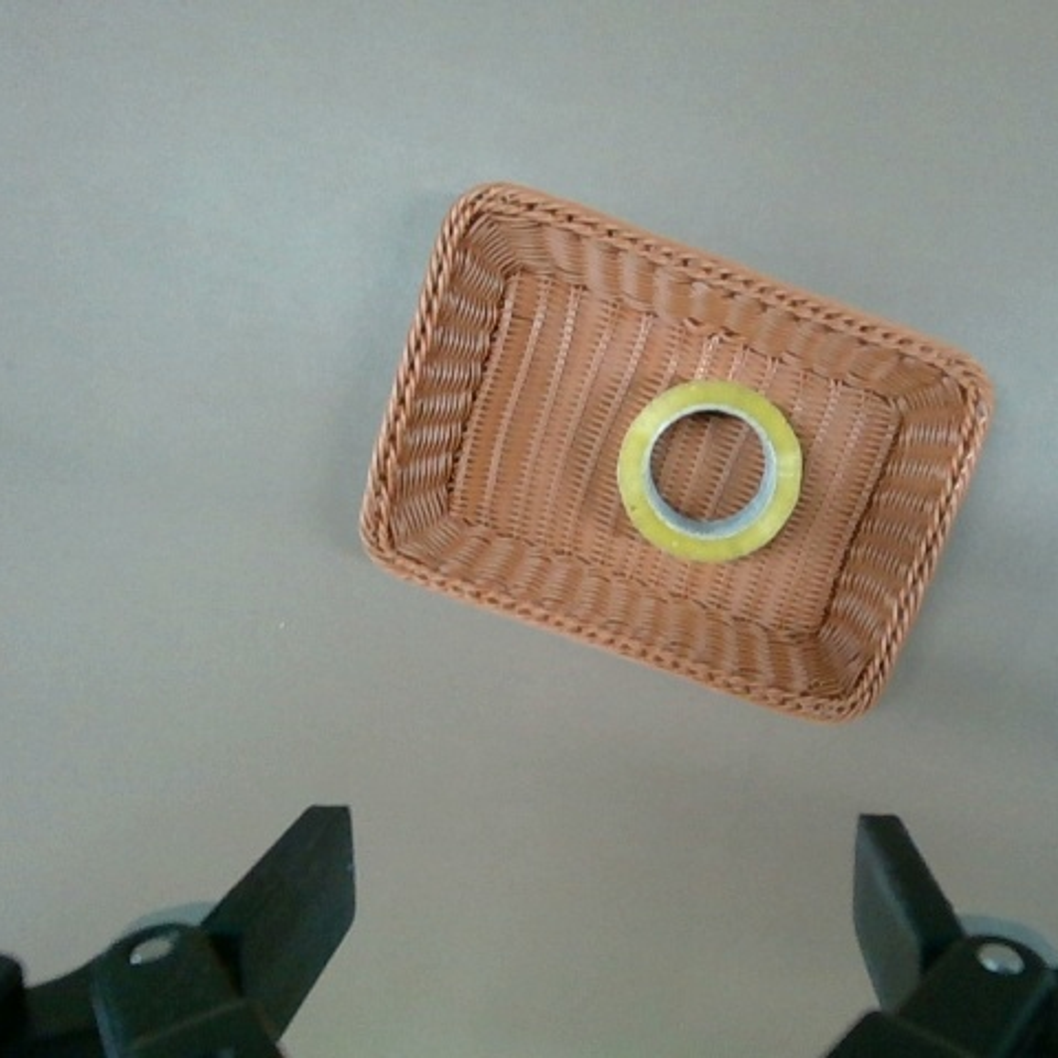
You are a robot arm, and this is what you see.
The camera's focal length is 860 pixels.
Query: What size is the brown basket seen at (560, 314) along its longest edge?
Result: About 34.2 centimetres
Query: Does the width of the brown basket seen at (560, 314) exceed 10 centimetres?
Result: Yes
Query: What width must the gripper clear to close on the tape seen at (688, 538)?
Result: About 11.2 centimetres
